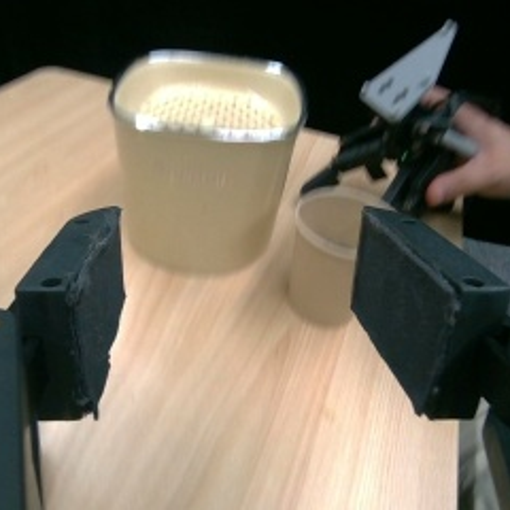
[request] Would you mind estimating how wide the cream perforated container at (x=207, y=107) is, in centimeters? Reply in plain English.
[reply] The span of the cream perforated container at (x=207, y=107) from edge to edge is 12.1 centimeters.
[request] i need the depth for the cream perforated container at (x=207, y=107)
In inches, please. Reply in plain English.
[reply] From where the picture was taken, the cream perforated container at (x=207, y=107) is about 15.1 inches away.
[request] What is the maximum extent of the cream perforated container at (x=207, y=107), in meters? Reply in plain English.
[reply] Lengthwise, the cream perforated container at (x=207, y=107) comes in at around 0.193 meters.
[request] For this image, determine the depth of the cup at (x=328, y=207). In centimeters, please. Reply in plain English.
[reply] Seen from the camera, the cup at (x=328, y=207) lies at a depth of 34.1 centimeters.
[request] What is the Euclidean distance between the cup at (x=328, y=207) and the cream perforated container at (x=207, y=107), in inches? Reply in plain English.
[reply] The cup at (x=328, y=207) and the cream perforated container at (x=207, y=107) are 5.2 inches apart.
